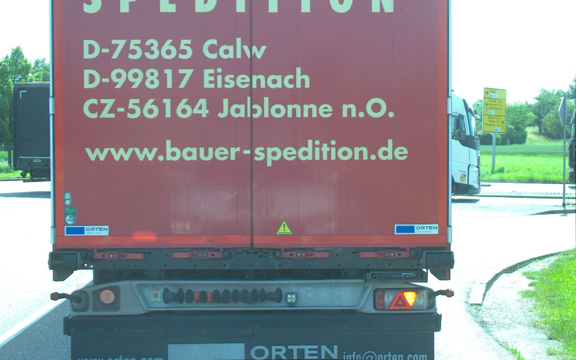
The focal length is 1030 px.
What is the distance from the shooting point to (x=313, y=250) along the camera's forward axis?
6.45m

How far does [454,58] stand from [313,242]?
145 cm

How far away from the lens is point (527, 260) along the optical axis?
15365mm

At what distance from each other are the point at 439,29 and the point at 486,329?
369cm

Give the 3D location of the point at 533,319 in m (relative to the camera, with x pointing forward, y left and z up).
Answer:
(10.23, -2.46, -1.42)

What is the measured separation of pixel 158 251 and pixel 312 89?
1.44m

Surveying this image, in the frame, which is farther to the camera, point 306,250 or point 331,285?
point 331,285

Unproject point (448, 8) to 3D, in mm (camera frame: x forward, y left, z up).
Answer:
(6450, -1021, 1046)

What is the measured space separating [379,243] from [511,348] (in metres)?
2.74

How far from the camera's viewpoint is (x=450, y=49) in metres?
6.46

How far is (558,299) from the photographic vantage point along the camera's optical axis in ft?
37.7

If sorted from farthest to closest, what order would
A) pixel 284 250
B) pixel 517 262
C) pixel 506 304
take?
pixel 517 262 > pixel 506 304 > pixel 284 250

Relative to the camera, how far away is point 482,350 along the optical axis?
8.22m

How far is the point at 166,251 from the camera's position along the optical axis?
6.54 meters

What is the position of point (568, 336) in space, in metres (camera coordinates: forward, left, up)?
(9.06, -2.49, -1.40)

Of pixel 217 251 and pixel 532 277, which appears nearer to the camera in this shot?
pixel 217 251

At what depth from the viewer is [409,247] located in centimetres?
651

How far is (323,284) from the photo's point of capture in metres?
8.68

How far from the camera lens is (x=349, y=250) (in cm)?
650

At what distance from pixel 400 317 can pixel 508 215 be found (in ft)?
66.9

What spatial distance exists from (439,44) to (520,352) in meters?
3.10

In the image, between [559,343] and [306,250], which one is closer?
[306,250]

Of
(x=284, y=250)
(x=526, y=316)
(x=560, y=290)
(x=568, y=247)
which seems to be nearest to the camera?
(x=284, y=250)
